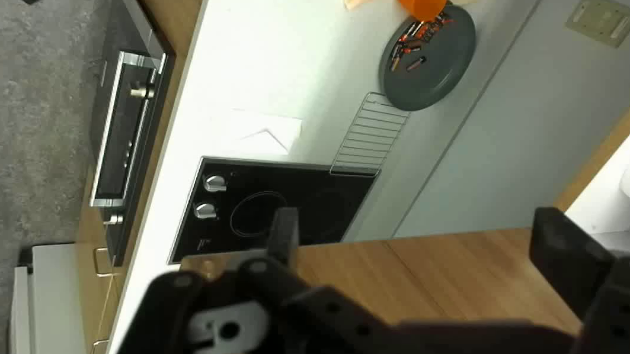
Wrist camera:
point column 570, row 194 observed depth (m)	0.512
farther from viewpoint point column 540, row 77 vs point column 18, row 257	point column 18, row 257
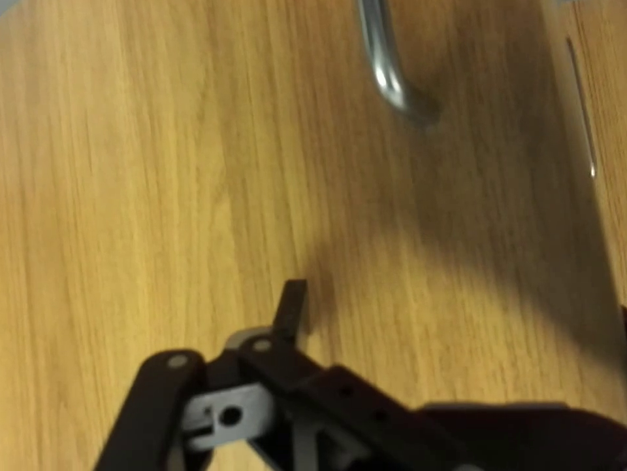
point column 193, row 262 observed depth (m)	0.187
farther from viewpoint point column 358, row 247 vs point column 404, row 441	point column 358, row 247
